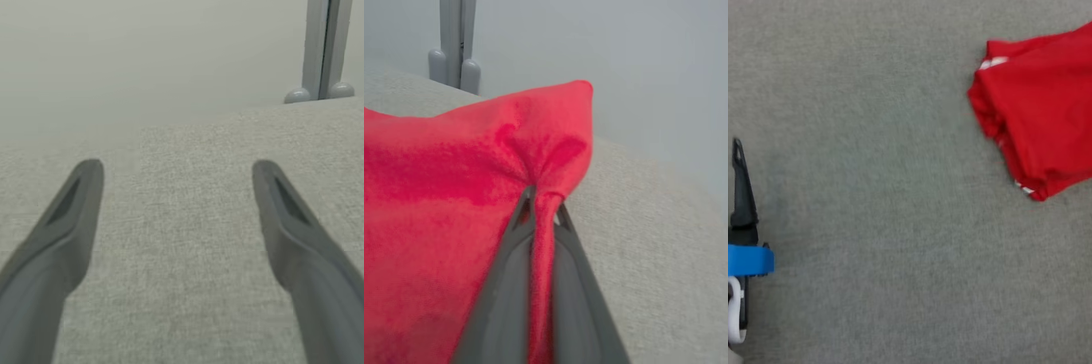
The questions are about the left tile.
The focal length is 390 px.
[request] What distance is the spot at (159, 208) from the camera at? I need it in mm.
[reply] Roughly 202 millimeters.
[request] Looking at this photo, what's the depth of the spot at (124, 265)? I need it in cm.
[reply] Roughly 17.3 centimeters.
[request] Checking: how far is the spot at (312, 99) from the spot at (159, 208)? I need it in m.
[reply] Roughly 0.471 meters.
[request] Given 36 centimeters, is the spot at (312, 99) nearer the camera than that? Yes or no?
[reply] No.
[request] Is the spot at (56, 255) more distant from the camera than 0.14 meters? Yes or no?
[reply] No.
